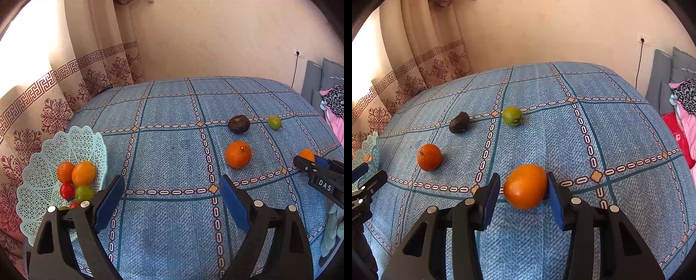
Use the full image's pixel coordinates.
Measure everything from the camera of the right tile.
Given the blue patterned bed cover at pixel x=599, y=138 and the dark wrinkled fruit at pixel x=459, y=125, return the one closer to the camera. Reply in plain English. The blue patterned bed cover is nearer the lens.
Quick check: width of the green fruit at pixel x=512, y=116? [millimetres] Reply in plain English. Somewhere near 29 mm.
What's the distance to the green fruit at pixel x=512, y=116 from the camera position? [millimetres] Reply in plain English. It's about 171 mm away.
